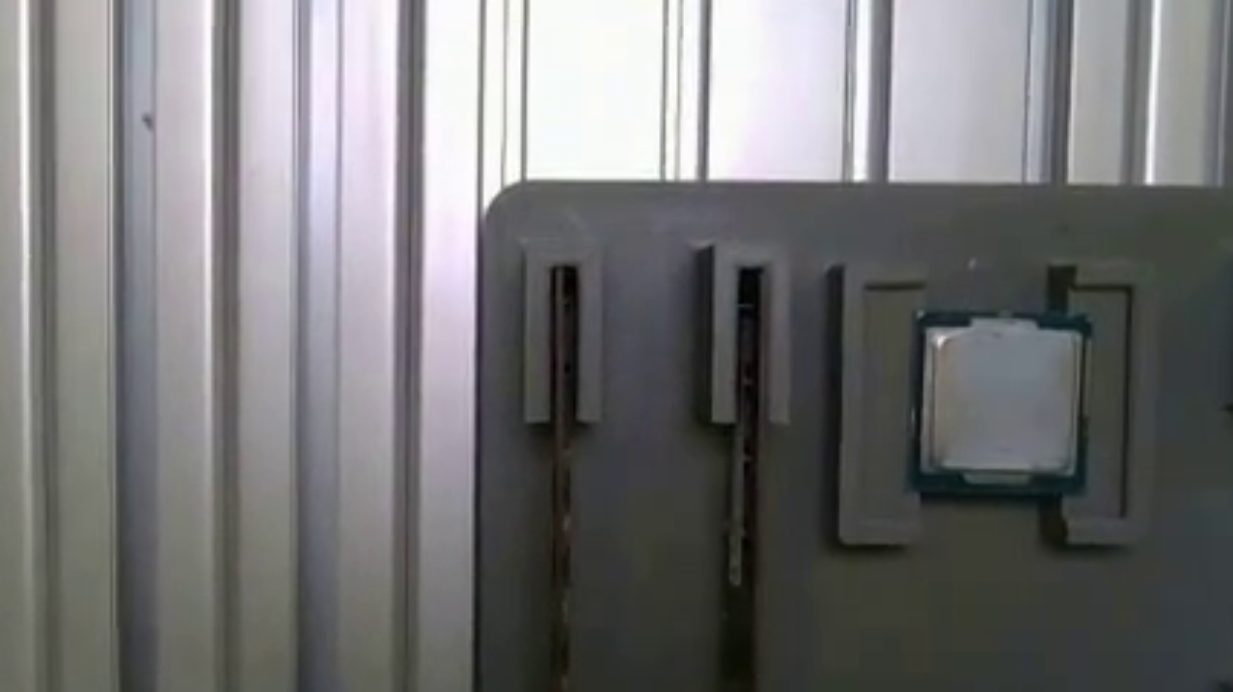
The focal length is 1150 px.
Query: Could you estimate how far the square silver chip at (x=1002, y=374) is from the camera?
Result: About 229 millimeters from the camera.
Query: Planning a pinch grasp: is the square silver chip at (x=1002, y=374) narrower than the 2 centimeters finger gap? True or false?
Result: false
